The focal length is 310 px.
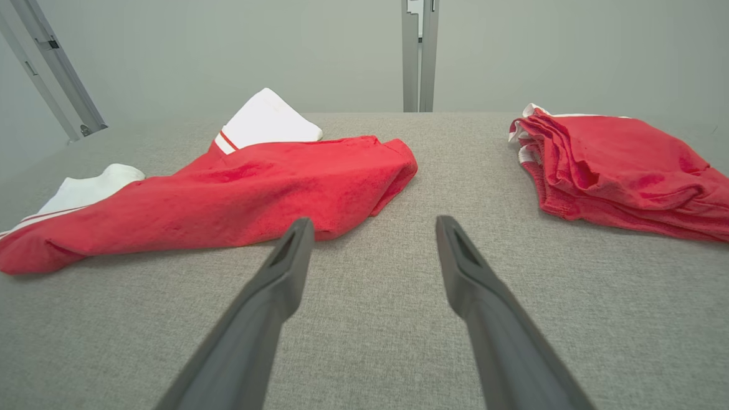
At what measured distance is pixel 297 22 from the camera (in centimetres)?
69.9

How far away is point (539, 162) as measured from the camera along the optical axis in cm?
30.6

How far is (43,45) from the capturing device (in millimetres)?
777

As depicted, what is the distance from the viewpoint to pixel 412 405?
16.9cm

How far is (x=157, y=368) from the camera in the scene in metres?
0.20

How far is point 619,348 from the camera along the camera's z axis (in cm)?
17.8

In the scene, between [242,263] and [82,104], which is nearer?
[242,263]

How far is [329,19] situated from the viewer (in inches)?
26.90

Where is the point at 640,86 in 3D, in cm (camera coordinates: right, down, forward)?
(61.7, -26.5, 65.8)

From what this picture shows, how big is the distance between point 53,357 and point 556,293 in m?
0.36

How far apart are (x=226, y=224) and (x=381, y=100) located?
0.62 m

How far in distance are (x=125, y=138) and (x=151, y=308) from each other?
15.38 inches

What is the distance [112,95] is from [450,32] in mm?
984

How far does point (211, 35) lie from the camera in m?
0.75

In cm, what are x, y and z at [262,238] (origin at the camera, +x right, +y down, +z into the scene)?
(-8.3, 2.8, 25.2)

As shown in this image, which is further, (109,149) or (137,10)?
(137,10)

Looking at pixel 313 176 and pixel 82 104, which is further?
pixel 82 104
